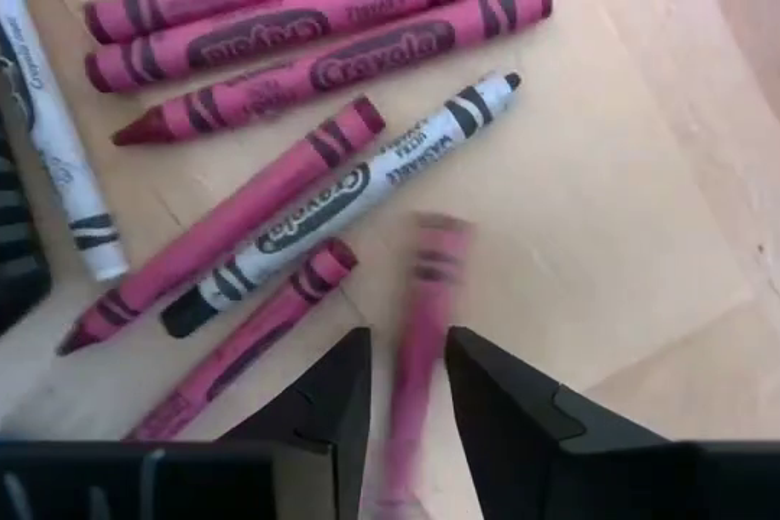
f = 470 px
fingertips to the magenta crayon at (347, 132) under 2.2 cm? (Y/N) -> N.
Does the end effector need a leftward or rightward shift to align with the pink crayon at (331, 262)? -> Left.
